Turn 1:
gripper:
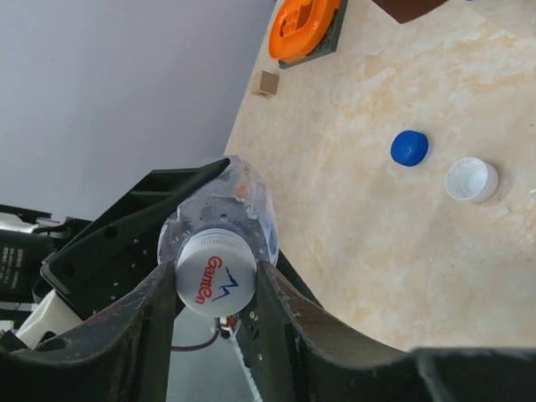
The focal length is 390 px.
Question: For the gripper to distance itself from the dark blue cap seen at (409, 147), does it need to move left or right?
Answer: Left.

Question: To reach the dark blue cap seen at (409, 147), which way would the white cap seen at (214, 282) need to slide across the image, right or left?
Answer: Right.

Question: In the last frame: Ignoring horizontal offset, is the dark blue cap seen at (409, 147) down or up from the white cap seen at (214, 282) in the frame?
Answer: Up.

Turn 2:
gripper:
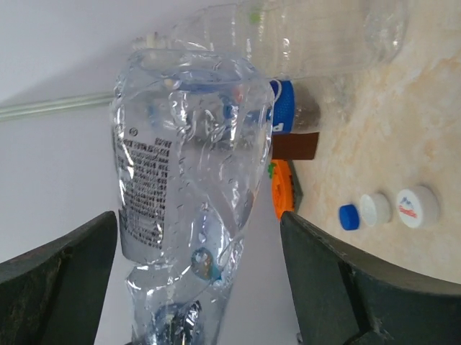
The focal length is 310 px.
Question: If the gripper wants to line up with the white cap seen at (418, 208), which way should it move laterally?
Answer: Right.

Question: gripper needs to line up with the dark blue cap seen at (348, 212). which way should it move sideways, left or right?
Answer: Right.

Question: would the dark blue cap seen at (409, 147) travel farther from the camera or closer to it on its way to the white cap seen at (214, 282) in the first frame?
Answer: Closer.

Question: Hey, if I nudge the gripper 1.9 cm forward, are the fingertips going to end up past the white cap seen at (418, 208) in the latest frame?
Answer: Nope.

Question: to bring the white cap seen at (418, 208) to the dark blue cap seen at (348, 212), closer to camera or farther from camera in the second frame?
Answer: Farther.

